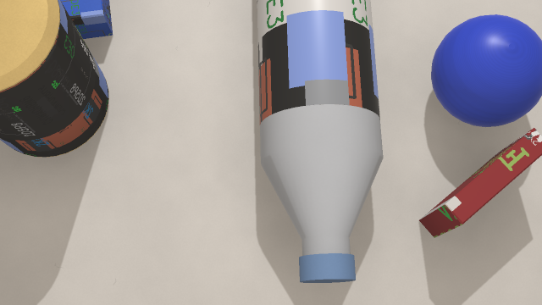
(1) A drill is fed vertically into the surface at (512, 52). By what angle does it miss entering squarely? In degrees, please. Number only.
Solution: 8
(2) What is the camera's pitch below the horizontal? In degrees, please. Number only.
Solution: 74
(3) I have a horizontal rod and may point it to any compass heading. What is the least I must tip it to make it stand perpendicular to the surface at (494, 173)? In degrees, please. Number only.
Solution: 90
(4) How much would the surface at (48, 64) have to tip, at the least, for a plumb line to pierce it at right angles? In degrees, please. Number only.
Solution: 90
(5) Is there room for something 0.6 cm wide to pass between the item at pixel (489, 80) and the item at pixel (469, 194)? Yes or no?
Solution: Yes.
